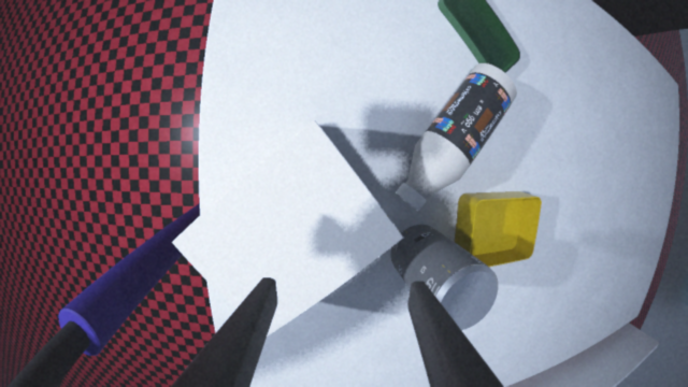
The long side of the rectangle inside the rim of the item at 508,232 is 4.2 inches.
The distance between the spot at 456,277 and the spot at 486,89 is 7.1 inches.
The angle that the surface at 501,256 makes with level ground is 88°.
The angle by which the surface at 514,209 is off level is 0°.
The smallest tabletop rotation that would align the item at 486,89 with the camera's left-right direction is 51°.
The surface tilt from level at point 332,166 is 0°.
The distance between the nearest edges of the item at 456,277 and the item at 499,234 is 0.7 inches.
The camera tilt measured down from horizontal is 76°.
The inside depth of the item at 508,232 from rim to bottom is 1.4 inches.
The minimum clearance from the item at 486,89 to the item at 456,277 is 1.0 inches.
